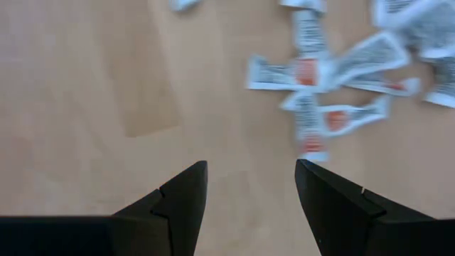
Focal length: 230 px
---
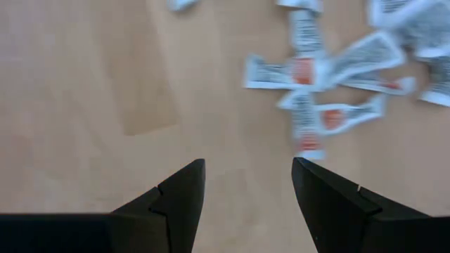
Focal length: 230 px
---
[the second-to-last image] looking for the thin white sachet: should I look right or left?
right
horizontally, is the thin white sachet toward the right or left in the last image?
right
